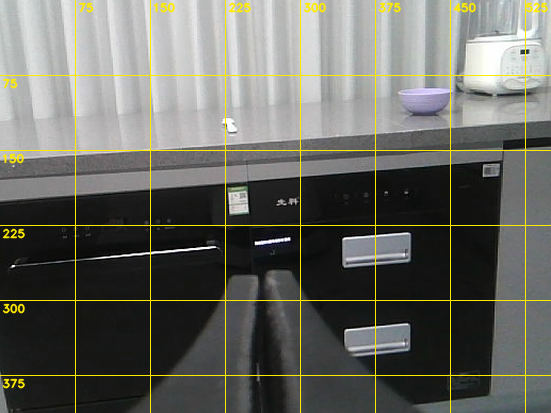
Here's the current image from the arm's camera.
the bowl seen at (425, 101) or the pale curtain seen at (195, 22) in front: bowl
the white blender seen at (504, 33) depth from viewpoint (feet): 5.2
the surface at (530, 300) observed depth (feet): 4.4
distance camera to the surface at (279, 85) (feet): 5.8
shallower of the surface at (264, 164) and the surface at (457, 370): surface at (264, 164)
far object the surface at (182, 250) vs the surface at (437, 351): surface at (437, 351)
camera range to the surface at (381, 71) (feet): 5.9
